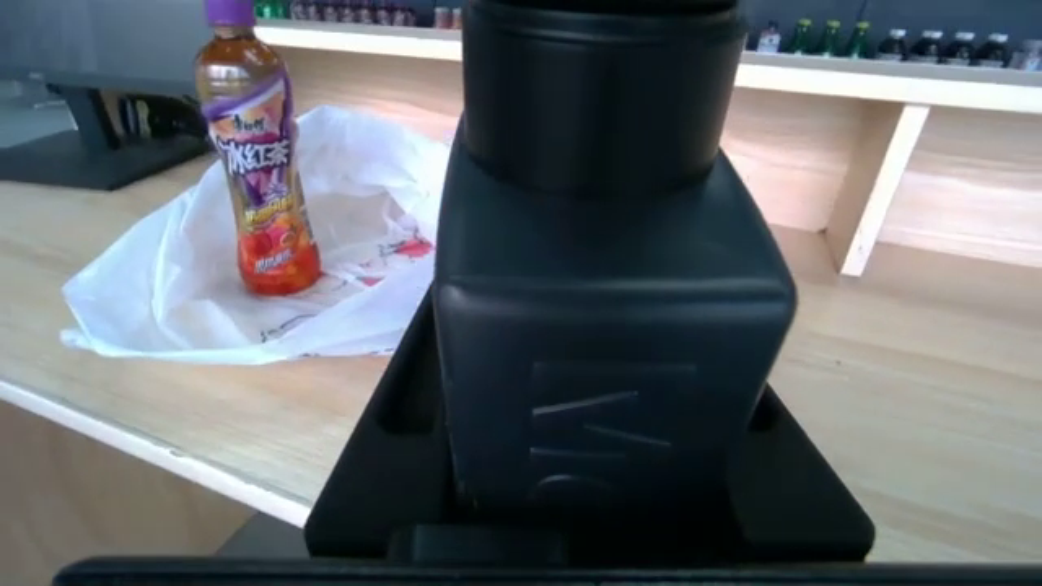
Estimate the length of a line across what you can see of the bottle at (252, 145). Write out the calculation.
Physical size ≈ 5.4 cm
Edge pixels: (219, 154), (295, 136)
Size in the image = √((295 - 219)² + (154 - 136)²) = 78 px
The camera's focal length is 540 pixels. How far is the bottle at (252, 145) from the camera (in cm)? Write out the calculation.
Depth = focal length · physical size / size in the image = 540 · 5.4 / 78 = 37.4 cm
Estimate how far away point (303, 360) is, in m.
0.376
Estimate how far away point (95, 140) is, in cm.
75.3
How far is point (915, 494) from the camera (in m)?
0.293
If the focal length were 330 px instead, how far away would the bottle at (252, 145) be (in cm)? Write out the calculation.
Depth = focal length · physical size / size in the image = 330 · 5.4 / 78 = 22.8 cm
